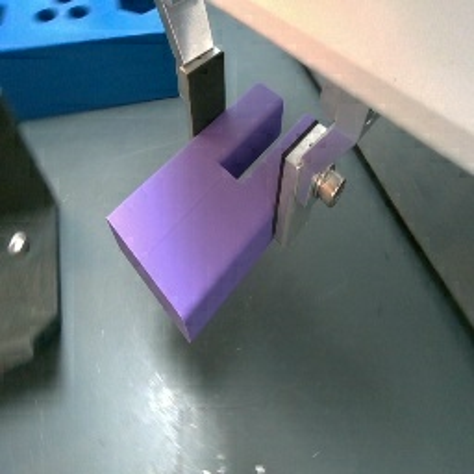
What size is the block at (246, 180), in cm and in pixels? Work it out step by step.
True size ≈ 10.4 cm
Opposite edges: (147, 281), (309, 118)
Size in the image = √((309 − 147)² + (281 − 118)²) = 230 px
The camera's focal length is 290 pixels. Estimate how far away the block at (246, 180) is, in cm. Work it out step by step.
Depth = focal length × true size / size in the image = 290 × 10.4 / 230 = 13.1 cm
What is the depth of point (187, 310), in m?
0.11
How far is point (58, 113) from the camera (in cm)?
26.5
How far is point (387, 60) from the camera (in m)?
0.06
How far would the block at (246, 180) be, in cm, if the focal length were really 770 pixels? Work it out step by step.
Depth = focal length × true size / size in the image = 770 × 10.4 / 230 = 34.8 cm
